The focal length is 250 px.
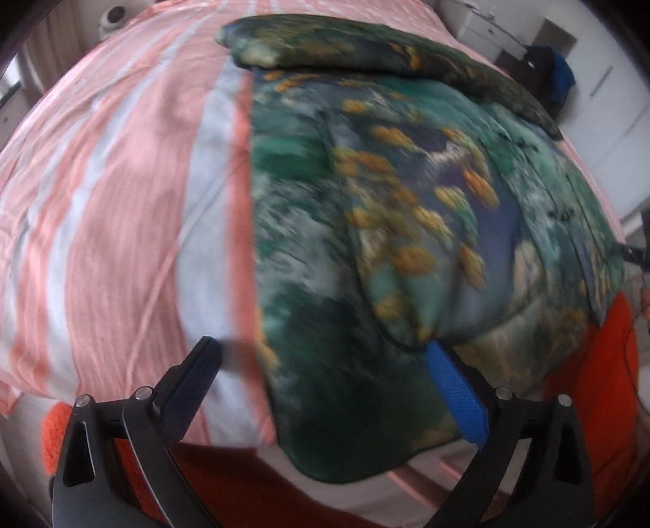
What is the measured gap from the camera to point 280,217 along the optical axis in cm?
10.6

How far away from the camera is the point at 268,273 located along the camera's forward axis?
10.0 centimetres

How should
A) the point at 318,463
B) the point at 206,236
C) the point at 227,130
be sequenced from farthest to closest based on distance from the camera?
the point at 227,130, the point at 206,236, the point at 318,463

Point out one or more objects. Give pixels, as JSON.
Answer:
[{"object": "orange-red blanket", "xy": [601, 366]}]

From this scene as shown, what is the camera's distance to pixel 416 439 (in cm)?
8.6

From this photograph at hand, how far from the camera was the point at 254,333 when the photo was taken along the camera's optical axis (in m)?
0.10

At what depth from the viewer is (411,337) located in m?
0.10

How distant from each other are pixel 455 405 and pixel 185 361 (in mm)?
98

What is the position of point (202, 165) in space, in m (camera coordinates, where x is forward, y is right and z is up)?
(0.123, -0.068, 0.060)

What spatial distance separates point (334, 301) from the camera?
97mm

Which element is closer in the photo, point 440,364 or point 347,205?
point 440,364

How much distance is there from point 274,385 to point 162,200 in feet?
0.36

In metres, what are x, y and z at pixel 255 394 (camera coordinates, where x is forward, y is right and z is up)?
(0.088, -0.026, -0.049)

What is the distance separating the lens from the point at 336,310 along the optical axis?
96 mm

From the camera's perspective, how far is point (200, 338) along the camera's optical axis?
0.291ft

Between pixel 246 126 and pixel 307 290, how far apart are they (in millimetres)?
116

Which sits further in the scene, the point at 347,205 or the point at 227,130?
the point at 227,130

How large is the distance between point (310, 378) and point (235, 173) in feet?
0.35
